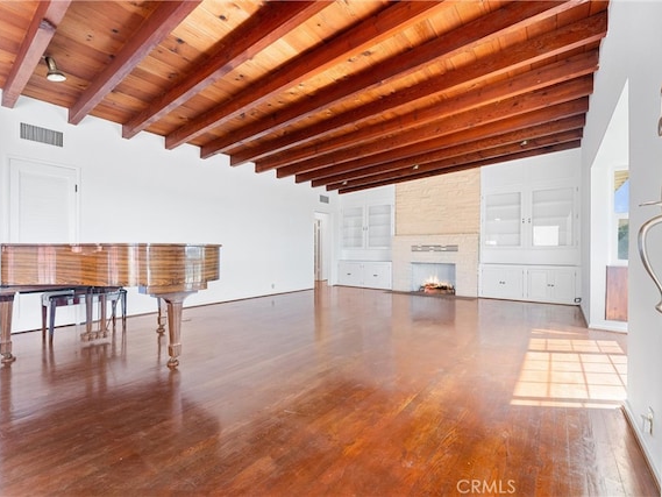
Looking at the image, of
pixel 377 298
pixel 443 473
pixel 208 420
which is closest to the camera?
pixel 443 473

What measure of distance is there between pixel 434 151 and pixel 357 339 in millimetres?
4251

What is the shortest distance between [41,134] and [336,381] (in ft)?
15.7

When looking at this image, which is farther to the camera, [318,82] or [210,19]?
[318,82]

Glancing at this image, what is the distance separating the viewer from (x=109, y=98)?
4.19 m

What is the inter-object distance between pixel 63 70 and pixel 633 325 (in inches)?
213

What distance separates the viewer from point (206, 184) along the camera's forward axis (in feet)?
20.7

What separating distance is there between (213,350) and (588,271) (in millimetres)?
5106

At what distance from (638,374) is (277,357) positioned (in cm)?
264

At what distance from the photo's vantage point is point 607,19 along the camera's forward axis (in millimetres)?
2866

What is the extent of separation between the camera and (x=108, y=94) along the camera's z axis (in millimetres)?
4089

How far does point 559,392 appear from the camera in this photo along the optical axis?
2515mm

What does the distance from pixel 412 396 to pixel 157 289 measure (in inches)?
82.0

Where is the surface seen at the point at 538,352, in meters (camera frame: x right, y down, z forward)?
(2.09, 1.05, 3.48)

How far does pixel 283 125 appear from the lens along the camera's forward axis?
187 inches

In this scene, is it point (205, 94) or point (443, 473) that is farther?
point (205, 94)

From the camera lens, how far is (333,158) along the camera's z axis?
6.71m

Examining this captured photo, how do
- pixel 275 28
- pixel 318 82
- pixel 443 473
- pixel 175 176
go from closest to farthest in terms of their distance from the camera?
pixel 443 473
pixel 275 28
pixel 318 82
pixel 175 176

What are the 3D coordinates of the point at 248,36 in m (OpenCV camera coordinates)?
(-0.71, -1.83, 2.93)

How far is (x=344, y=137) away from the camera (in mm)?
5687

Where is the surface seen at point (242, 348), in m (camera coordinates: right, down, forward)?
(-0.93, 1.05, 3.56)

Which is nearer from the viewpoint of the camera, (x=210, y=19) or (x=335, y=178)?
(x=210, y=19)

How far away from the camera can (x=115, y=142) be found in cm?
502
